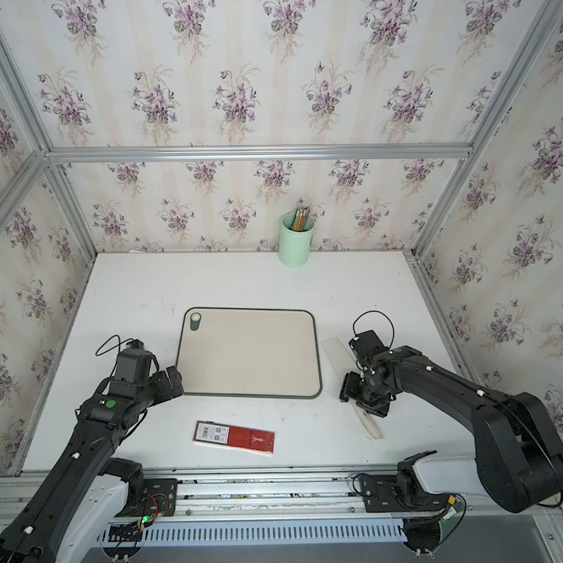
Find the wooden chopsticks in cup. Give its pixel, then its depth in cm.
(300, 214), 110.6 cm
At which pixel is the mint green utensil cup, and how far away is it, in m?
(294, 246), 1.140 m
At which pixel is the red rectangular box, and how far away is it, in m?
(250, 438), 0.812 m
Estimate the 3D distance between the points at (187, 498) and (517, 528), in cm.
69.6
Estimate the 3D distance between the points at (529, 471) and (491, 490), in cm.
5.8
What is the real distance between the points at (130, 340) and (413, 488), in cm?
64.9
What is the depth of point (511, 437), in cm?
43.2
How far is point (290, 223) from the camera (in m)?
1.158
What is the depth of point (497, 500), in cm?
45.2
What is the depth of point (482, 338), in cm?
98.3
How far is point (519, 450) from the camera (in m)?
0.429
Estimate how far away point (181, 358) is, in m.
0.973
